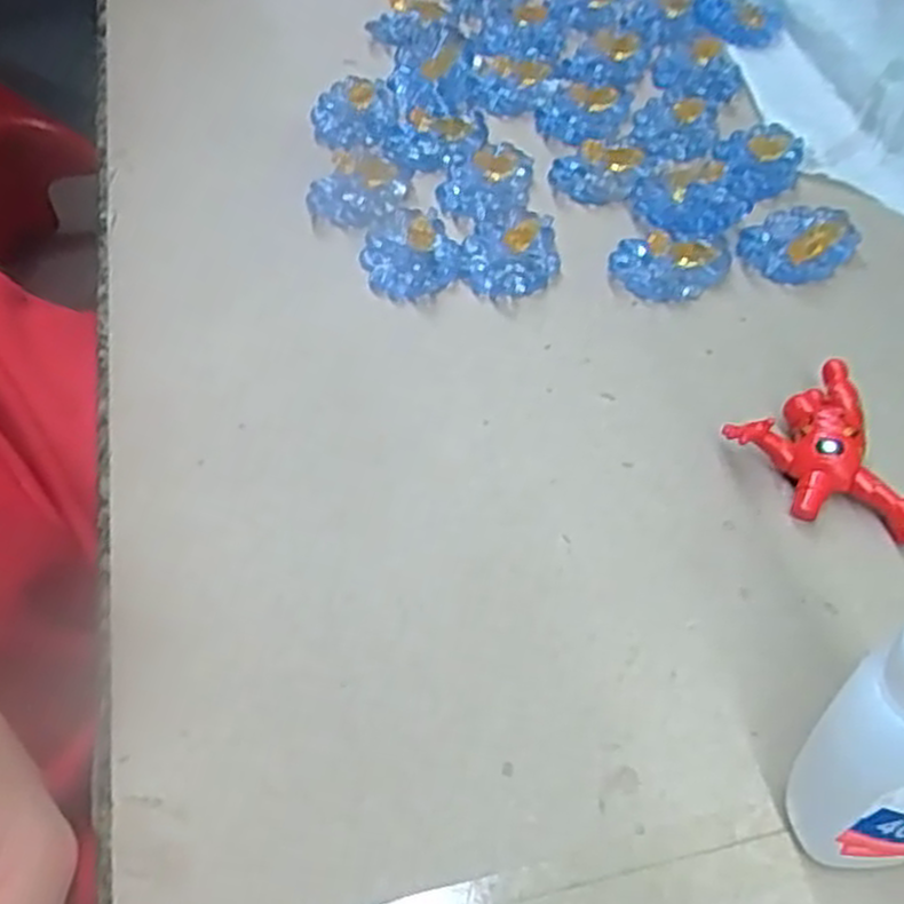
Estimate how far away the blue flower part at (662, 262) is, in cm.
28.1
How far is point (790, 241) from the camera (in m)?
0.280
